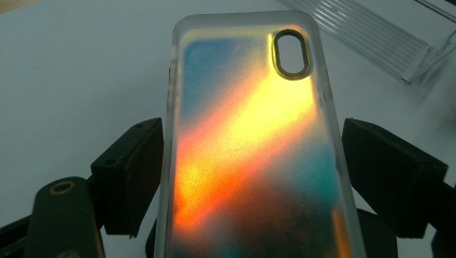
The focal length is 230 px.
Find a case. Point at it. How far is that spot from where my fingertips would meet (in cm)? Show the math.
Where the fingertips would meet: pixel (248, 133), depth ~ 11.2 cm
Case: pixel (253, 133), depth ~ 8.5 cm
Forward = object depth - fingertip depth = 8.5 - 11.2 = -2.7 cm
Right of the fingertips ~ -0.1 cm
Down from the fingertips ~ 0.0 cm
Straight-line distance = sqrt(forward**2 + right**2 + down**2) = sqrt((-2.7)**2 + (-0.1)**2 + 0.0**2) = 2.7 cm
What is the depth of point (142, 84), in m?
0.212
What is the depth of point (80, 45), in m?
0.223
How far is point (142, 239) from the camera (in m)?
0.153
